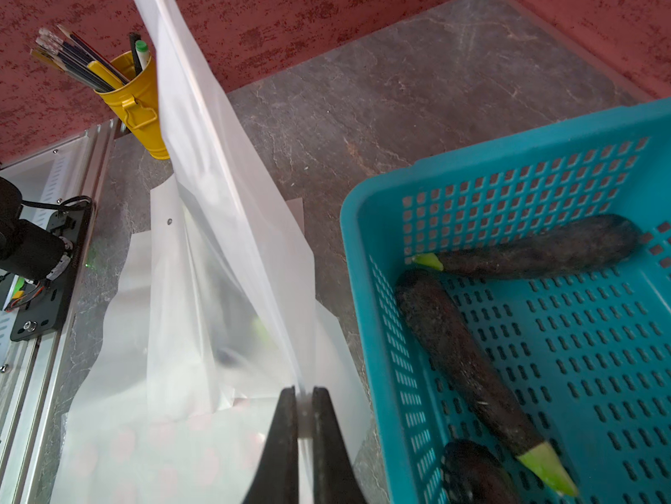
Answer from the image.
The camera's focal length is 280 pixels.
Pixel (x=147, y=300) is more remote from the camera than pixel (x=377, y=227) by 9.3cm.
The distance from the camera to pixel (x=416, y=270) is 25.4cm.
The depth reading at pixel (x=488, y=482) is 18.4cm.
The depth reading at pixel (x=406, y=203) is 22.6cm.
